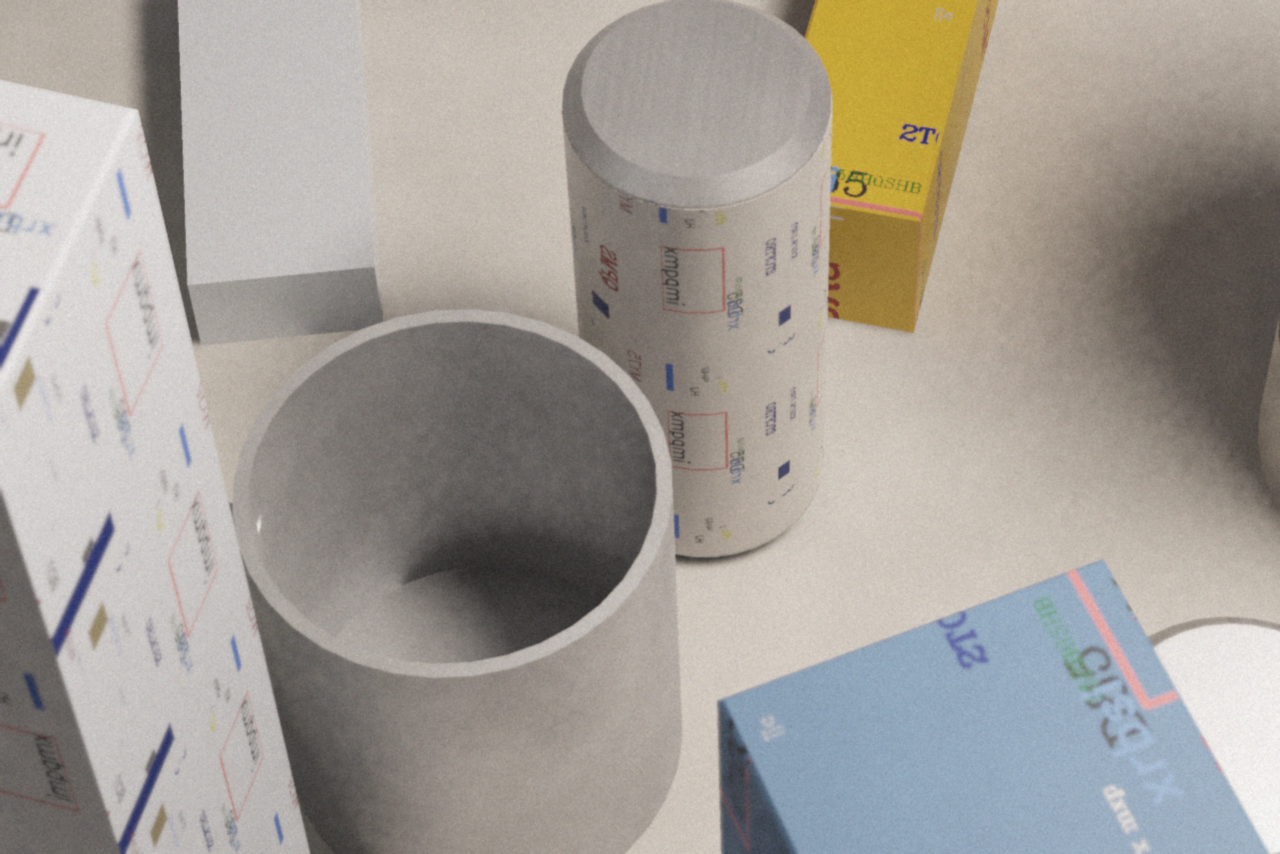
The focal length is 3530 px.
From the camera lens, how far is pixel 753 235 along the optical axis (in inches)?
27.08

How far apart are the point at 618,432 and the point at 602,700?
0.057 metres

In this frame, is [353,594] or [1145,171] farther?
[1145,171]

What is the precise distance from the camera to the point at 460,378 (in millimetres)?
722

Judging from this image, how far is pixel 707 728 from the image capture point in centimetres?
76.1

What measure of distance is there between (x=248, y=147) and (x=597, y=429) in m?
0.151

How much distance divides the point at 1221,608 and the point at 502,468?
0.531 feet

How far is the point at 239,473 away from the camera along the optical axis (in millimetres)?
686

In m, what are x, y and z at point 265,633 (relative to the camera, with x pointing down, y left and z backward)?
(0.040, 0.073, -0.689)

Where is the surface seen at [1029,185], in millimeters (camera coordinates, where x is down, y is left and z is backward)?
(-58, -93, -842)

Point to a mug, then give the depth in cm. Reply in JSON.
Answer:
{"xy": [463, 556], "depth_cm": 77.7}

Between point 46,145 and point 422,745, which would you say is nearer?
point 46,145

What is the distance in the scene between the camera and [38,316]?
0.475 meters

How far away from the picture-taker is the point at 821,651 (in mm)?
771

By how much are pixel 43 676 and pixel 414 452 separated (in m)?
0.227

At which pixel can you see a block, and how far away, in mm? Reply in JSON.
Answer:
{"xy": [277, 169], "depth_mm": 821}

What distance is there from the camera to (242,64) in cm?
84.0

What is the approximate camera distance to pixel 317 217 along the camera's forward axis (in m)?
0.813
